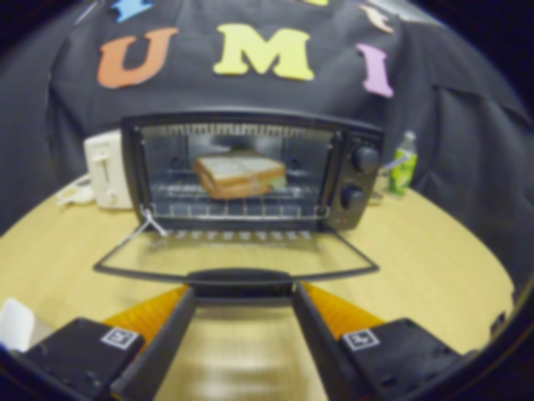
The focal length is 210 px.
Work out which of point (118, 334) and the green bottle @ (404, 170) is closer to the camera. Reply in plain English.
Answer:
Out of point (118, 334) and the green bottle @ (404, 170), closest to the camera is point (118, 334).
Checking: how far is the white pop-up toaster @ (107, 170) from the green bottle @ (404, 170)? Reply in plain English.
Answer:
distance from the white pop-up toaster @ (107, 170) to the green bottle @ (404, 170) is roughly 25.8 in
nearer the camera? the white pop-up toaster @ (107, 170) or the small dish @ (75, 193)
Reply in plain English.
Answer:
When the white pop-up toaster @ (107, 170) and the small dish @ (75, 193) are compared by distance to the camera, the closer is the white pop-up toaster.
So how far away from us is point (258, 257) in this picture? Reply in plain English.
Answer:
Point (258, 257) lies at roughly 10.2 in from the camera.
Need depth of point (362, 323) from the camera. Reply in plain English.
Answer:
The depth at point (362, 323) is 3.2 in.
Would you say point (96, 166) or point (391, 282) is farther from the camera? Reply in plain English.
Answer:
Of point (96, 166) and point (391, 282), the one with the larger depth is point (96, 166).
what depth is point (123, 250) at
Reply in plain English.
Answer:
The depth at point (123, 250) is 9.4 in.
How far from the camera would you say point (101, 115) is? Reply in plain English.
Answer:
The depth of point (101, 115) is 20.0 in.
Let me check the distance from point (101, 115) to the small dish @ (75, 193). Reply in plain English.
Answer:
The distance from point (101, 115) to the small dish @ (75, 193) is 15.1 in.
